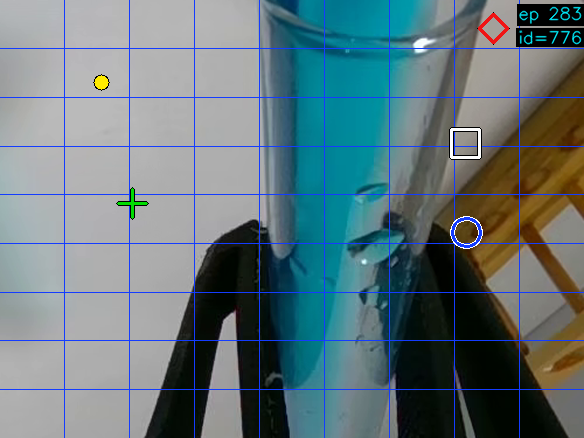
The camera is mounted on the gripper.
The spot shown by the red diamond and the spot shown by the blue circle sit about 112 mm from each other.
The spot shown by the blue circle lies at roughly 356 mm from the camera.
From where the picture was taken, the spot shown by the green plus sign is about 265 mm away.
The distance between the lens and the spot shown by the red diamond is 271 mm.
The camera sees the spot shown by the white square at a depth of 321 mm.
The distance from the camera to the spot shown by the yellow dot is 218 mm.
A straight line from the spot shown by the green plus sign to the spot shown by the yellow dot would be 58 mm long.
